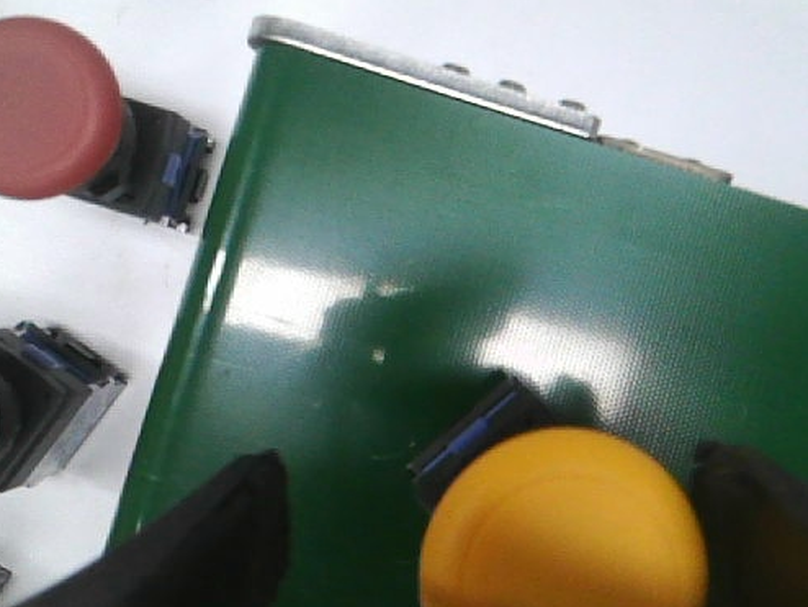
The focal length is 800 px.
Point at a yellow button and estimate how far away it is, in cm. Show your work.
Location: (565, 576)
Edge pixels: (419, 579), (707, 579)
Apparent span = 707 - 419 = 288 px
Real span ~ 3.9 cm
Distance from the camera = focal length * real span / apparent span = 800 * 3.9 / 288 = 10.8 cm
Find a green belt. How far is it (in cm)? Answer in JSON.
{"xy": [457, 224], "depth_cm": 18.0}
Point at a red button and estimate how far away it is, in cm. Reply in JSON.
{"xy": [38, 90], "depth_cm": 16.8}
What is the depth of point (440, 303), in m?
0.179
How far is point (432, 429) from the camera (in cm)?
17.9
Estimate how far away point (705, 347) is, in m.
0.183
